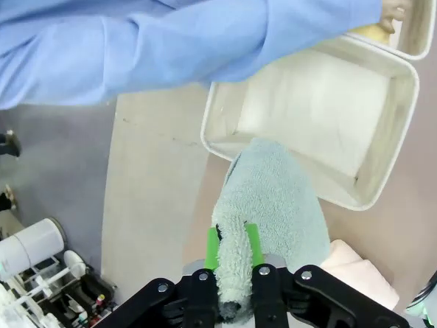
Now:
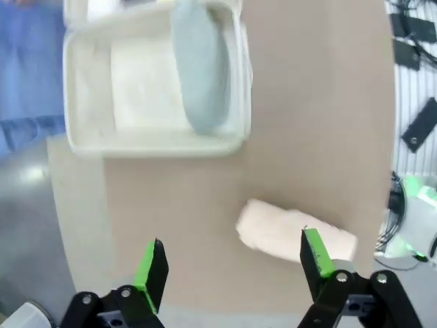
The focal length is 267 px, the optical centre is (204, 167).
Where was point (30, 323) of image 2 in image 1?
[45, 239]
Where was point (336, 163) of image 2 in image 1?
[414, 232]
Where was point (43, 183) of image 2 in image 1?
[105, 113]
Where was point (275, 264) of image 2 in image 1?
hidden
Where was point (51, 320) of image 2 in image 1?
[66, 242]
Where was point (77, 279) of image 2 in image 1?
[107, 213]
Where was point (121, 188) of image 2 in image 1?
[221, 180]
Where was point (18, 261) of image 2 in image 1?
[53, 177]
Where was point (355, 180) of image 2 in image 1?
[420, 251]
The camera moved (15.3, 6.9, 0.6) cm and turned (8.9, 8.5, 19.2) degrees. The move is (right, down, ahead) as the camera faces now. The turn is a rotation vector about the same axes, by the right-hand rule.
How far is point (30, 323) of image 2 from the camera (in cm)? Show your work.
Match in image 1: (45, 239)
Lens distortion: too large to triangulate
Depth ≈ 190.5 cm
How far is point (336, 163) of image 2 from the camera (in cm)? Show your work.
Match in image 1: (414, 232)
Lens distortion: too large to triangulate
Depth ≈ 45.3 cm
